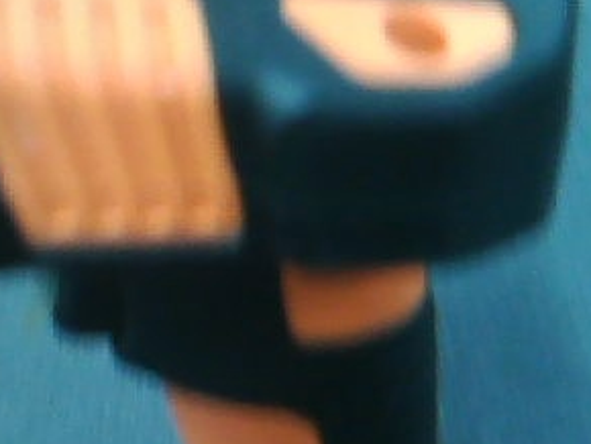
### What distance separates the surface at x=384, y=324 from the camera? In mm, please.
142

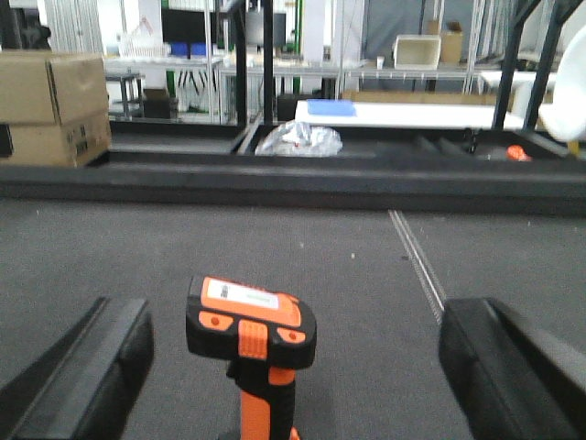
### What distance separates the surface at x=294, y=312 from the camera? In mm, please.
350

